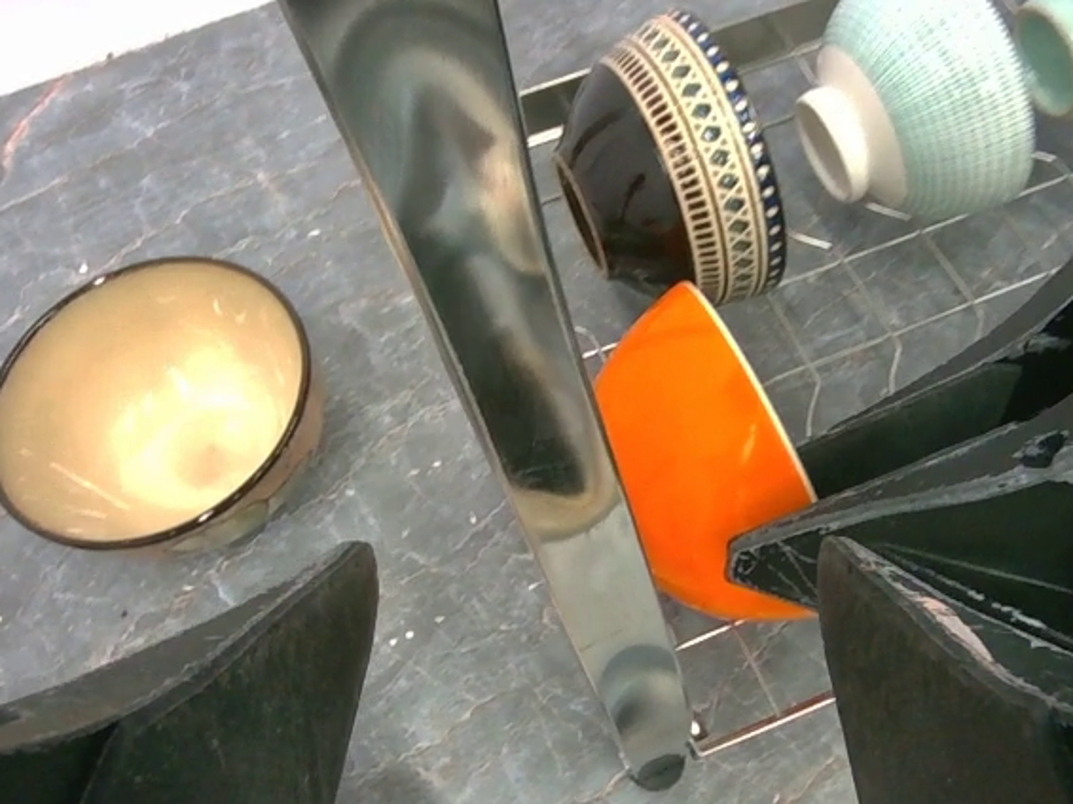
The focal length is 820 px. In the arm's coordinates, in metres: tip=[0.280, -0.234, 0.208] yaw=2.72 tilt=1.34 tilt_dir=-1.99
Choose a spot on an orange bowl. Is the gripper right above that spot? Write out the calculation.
Orange bowl: at (698, 475)
Going straight down, the gripper lands at: (593, 560)
Error right in the picture ≈ 0.025 m
Error up in the picture ≈ 0.045 m
Picture right, in the arm's axes = (cos(yaw), sin(yaw)) = (cos(2.72), sin(2.72)) = (-0.912, 0.409)
Picture up, in the arm's axes = (-sin(yaw), cos(yaw)) = (-0.409, -0.912)
Move = error right × picture right + error up × picture up = 0.025 × (-0.912, 0.409) + 0.045 × (-0.409, -0.912) = (-0.041, -0.031) m
Goal = tip + move = (0.280, -0.234) + (-0.041, -0.031) = (0.239, -0.265) m
Distance to move = √((-0.041)² + (-0.031)²) = 0.051 m
Lined up (within 0.02 m)? 0.051 ≥ 0.02, so no
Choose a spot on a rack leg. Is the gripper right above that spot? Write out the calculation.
Rack leg: at (518, 361)
Going straight down, the gripper lands at: (593, 560)
Error right in the picture ≈ -0.009 m
Error up in the picture ≈ 0.017 m
Picture right, in the arm's axes = (cos(yaw), sin(yaw)) = (cos(2.72), sin(2.72)) = (-0.912, 0.409)
Picture up, in the arm's axes = (-sin(yaw), cos(yaw)) = (-0.409, -0.912)
Move = error right × picture right + error up × picture up = -0.009 × (-0.912, 0.409) + 0.017 × (-0.409, -0.912) = (0.001, -0.019) m
Goal = tip + move = (0.280, -0.234) + (0.001, -0.019) = (0.281, -0.253) m
Distance to move = √(0.001² + (-0.019)²) = 0.019 m
Lined up (within 0.02 m)? 0.019 < 0.02, so yes
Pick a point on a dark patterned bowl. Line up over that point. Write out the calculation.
Dark patterned bowl: at (679, 124)
Going straight down, the gripper lands at: (593, 560)
Error right in the picture ≈ 0.026 m
Error up in the picture ≈ 0.169 m
Picture right, in the arm's axes = (cos(yaw), sin(yaw)) = (cos(2.72), sin(2.72)) = (-0.912, 0.409)
Picture up, in the arm's axes = (-sin(yaw), cos(yaw)) = (-0.409, -0.912)
Move = error right × picture right + error up × picture up = 0.026 × (-0.912, 0.409) + 0.169 × (-0.409, -0.912) = (-0.093, -0.143) m
Goal = tip + move = (0.280, -0.234) + (-0.093, -0.143) = (0.187, -0.377) m
Distance to move = √((-0.093)² + (-0.143)²) = 0.171 m
Lined up before the move (within 0.02 m)? 0.171 ≥ 0.02, so no
